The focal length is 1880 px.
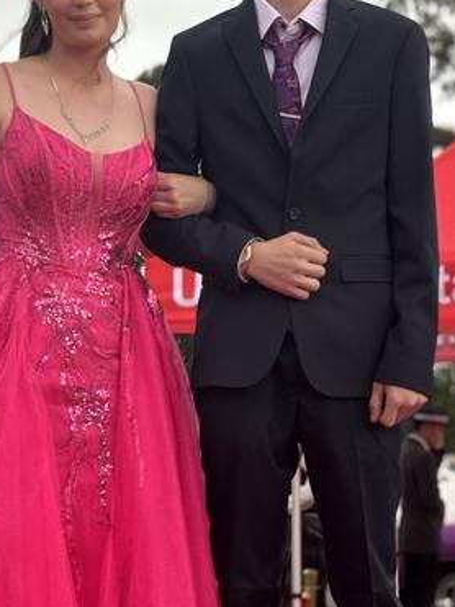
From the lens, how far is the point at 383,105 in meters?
4.04

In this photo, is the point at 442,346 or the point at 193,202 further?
the point at 442,346

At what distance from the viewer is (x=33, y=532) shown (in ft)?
12.6

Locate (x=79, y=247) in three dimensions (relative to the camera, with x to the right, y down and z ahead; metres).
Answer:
(-0.32, -0.12, 4.09)

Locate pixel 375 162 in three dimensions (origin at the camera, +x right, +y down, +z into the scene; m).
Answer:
(0.31, -0.30, 4.03)

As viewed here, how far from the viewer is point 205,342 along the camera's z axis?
4035 millimetres

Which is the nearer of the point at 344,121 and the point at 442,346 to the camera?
the point at 344,121

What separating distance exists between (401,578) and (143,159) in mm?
7920

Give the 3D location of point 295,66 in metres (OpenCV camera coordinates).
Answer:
(0.15, -0.52, 4.13)

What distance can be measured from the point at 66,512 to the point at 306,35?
3.82 ft

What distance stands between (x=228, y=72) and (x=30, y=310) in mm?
668

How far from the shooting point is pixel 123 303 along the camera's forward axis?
4124 mm

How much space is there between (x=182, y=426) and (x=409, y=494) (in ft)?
25.6

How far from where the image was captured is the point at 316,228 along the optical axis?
4.00m

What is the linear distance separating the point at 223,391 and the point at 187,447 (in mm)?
177

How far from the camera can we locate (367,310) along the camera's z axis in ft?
13.1

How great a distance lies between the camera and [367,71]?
4.04m

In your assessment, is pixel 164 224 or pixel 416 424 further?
pixel 416 424

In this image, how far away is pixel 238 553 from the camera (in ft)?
13.1

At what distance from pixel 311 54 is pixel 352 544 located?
3.49 feet

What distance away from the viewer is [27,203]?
13.4 ft
